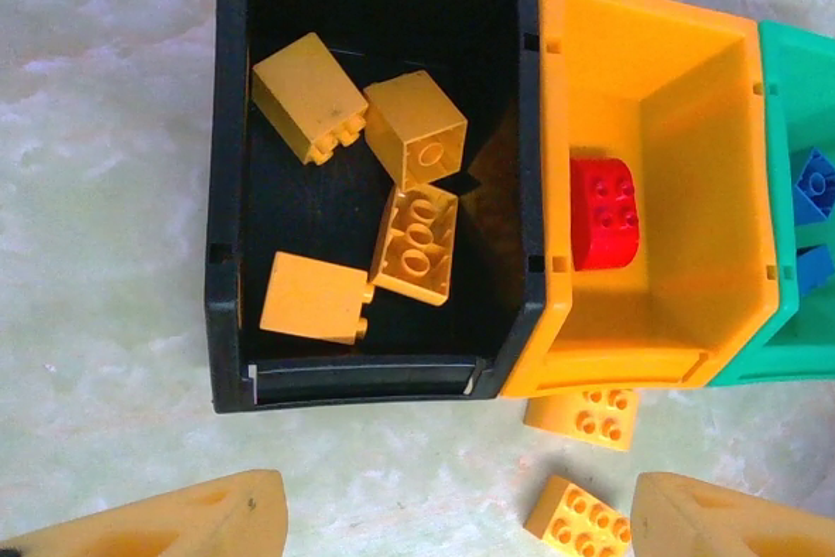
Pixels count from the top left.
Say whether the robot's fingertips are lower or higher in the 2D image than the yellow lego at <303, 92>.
lower
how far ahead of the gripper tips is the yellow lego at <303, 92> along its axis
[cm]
17.3cm
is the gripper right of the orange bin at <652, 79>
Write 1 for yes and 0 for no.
0
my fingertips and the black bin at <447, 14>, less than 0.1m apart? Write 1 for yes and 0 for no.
0
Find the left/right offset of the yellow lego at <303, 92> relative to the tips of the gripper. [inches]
2.6in left
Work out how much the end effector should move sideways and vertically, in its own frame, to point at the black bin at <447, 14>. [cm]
0.7cm left, 6.0cm up
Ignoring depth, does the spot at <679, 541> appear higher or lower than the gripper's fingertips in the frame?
lower
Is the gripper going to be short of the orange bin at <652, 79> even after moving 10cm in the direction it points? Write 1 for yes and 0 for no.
1
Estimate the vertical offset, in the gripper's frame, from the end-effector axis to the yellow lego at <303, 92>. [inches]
1.3in up
